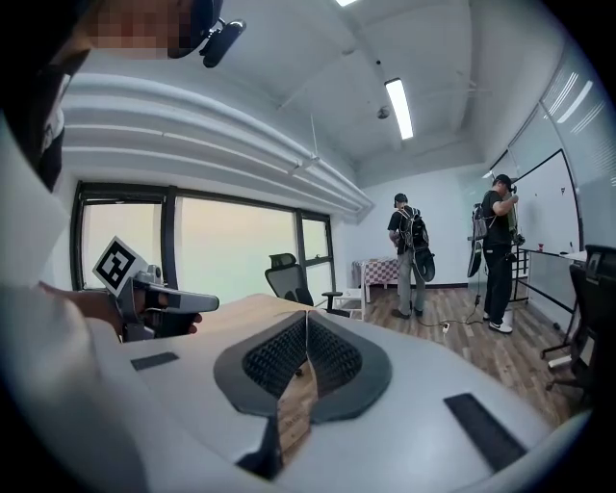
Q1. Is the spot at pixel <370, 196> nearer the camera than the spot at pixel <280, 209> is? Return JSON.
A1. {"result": false}

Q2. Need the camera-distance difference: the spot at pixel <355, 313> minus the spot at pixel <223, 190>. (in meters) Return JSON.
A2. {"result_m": 0.73}

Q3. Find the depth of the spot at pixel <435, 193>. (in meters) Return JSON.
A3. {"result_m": 2.14}

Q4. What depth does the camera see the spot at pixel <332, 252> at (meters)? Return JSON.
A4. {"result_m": 2.92}

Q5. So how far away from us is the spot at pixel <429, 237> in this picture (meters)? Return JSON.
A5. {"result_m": 2.28}

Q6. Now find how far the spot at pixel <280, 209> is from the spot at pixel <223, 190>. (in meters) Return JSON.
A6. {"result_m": 0.88}

